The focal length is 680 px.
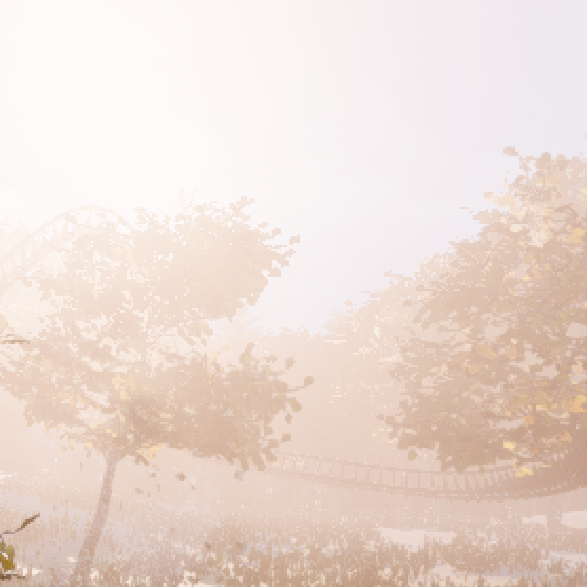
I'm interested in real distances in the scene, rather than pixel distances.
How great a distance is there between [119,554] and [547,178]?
2801 cm

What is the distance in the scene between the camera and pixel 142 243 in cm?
2599

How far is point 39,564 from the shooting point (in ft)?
86.8

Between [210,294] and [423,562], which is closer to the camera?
[210,294]

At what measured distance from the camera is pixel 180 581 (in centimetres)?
2764

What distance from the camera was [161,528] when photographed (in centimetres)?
3953

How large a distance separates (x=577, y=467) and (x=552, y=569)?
39.2ft

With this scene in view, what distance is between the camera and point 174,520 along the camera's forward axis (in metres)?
43.4

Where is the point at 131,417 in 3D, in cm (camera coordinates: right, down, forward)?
(-563, 427, 2293)

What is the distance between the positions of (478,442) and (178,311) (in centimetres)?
1649

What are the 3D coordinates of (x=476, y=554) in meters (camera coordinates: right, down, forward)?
(11.30, 16.43, 43.26)

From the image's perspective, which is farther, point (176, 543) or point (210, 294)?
point (176, 543)

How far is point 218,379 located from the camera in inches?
977

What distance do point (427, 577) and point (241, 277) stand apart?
68.8ft

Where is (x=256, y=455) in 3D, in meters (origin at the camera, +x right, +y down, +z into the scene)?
(-1.37, 6.07, 25.15)

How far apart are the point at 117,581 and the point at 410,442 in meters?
16.4

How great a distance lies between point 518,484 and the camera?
139 feet

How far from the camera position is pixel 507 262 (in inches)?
1607

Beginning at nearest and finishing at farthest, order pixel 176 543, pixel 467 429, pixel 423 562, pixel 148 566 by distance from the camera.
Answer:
1. pixel 148 566
2. pixel 467 429
3. pixel 176 543
4. pixel 423 562

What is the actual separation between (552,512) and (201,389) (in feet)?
222

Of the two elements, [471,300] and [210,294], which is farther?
[471,300]

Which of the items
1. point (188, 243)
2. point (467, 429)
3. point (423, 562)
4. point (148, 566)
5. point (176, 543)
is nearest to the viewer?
point (188, 243)

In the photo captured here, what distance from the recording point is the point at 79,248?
2522 centimetres
